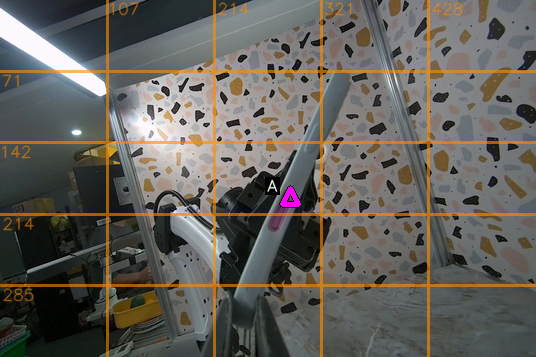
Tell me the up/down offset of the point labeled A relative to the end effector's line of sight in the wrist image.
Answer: up 1.4 in
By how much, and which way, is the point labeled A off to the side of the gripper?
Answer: right 0.9 in
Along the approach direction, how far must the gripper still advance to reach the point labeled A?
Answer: 1.2 in
